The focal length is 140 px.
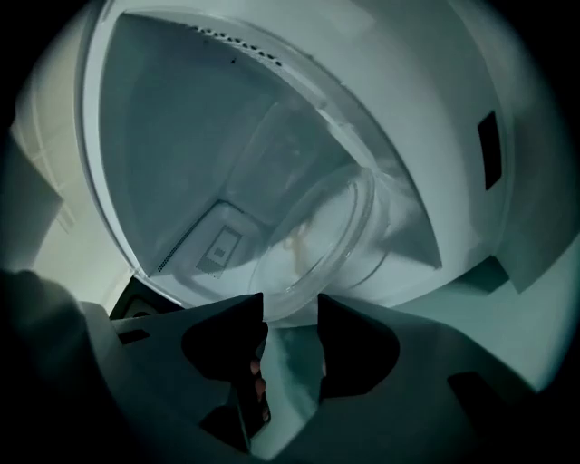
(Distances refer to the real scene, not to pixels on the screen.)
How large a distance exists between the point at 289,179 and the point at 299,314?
25.1cm

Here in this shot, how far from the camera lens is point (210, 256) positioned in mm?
267

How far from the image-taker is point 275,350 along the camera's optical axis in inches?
6.77

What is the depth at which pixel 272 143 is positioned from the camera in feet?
0.778

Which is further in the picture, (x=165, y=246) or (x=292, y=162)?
(x=292, y=162)

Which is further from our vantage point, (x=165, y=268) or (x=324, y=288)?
(x=165, y=268)

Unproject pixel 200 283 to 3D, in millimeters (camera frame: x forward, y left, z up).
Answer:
(216, 165, -98)

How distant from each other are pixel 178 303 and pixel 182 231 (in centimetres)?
13.2

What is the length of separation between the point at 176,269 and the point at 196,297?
6.0 centimetres

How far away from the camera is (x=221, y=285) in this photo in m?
0.241

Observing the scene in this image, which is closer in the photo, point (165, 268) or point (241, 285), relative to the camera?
point (165, 268)

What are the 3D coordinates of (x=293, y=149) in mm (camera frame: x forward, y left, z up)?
(239, -5, 155)

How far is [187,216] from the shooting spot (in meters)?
0.230

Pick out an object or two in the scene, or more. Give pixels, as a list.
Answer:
- clear glass turntable plate [317, 230]

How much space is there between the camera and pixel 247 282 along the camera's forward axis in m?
0.267

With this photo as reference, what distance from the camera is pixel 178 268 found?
0.641ft

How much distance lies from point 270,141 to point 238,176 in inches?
4.32

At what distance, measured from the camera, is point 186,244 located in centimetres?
22.9
